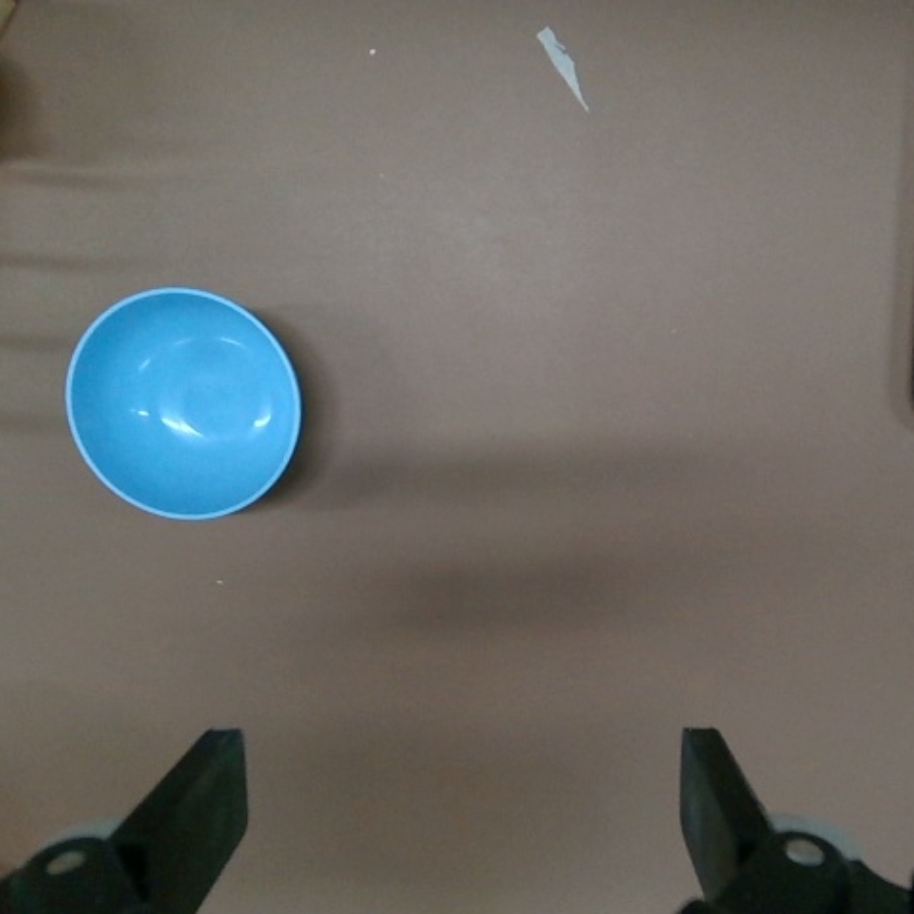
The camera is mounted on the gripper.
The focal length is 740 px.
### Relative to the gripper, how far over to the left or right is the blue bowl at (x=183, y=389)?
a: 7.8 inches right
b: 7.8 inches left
b

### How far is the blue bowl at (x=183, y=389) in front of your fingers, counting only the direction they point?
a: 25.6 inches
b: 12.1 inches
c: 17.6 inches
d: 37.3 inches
b

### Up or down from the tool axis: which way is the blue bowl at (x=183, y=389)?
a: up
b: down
a

